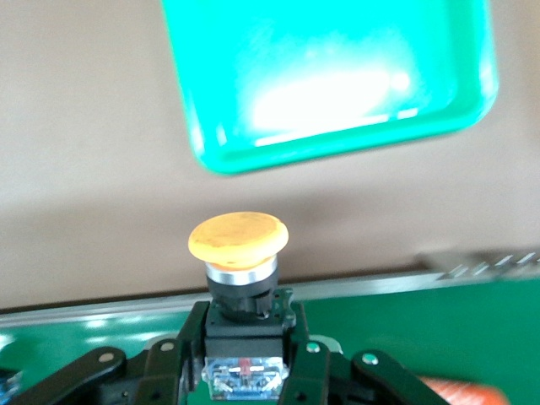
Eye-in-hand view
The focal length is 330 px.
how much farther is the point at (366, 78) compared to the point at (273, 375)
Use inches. 5.9 inches
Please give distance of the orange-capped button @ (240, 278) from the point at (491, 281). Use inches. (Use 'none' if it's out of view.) 7.9 inches
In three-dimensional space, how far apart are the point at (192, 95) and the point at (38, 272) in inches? 10.4 inches
